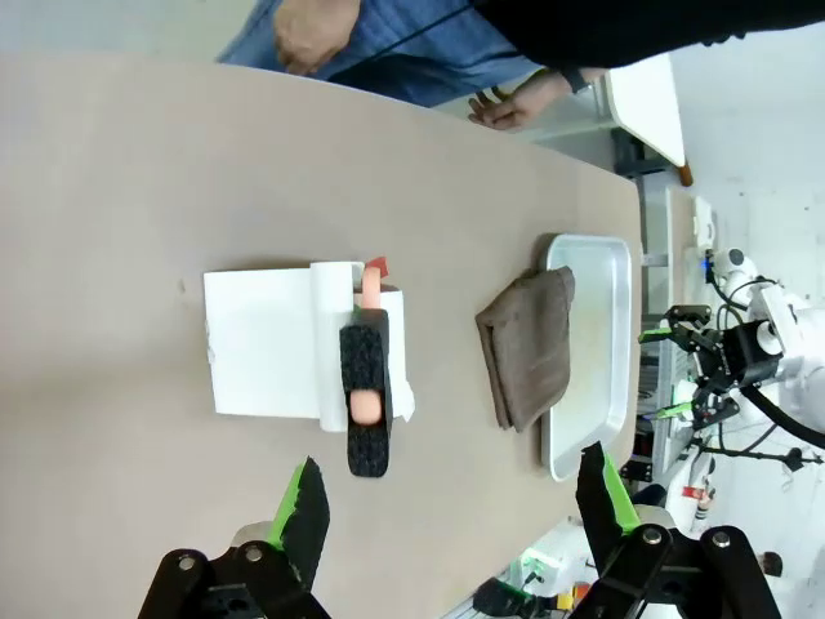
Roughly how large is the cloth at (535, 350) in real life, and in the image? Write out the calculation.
Real size ≈ 17.3 cm
Edge pixels: (520, 277), (548, 407)
Size in pixels = √((548 − 520)² + (407 − 277)²) = 133 px
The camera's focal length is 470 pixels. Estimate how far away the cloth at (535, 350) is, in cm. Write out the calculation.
Depth = focal length × real size ÷ size in pixels = 470 × 17.3 ÷ 133 = 61.1 cm
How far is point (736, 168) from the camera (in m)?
2.68
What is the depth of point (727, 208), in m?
2.79
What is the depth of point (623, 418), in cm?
80.7
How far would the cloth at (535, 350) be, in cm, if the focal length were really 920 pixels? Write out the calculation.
Depth = focal length × real size ÷ size in pixels = 920 × 17.3 ÷ 133 = 119.7 cm
